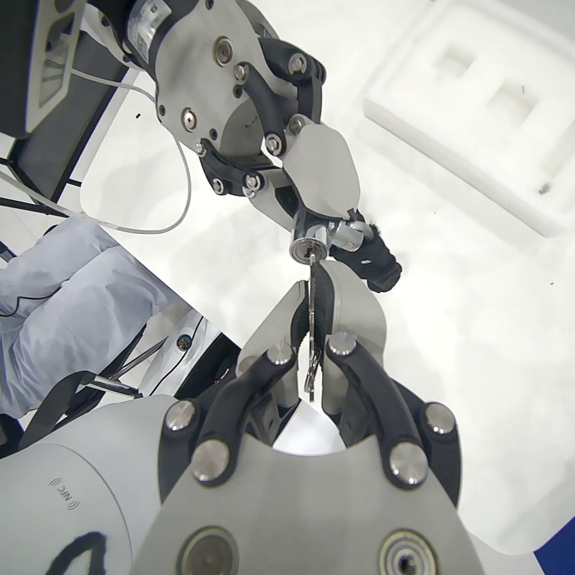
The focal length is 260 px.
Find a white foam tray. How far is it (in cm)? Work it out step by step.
Location: (500, 99)
Edges: (460, 177), (557, 33)
Size in the image = √((557 - 460)² + (177 - 33)²) = 174 px
True size ≈ 20.6 cm
Depth = focal length × true size / size in the image = 260 × 20.6 / 174 = 30.8 cm
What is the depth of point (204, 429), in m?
0.06
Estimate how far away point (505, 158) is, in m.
0.30
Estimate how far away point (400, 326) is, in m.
0.36
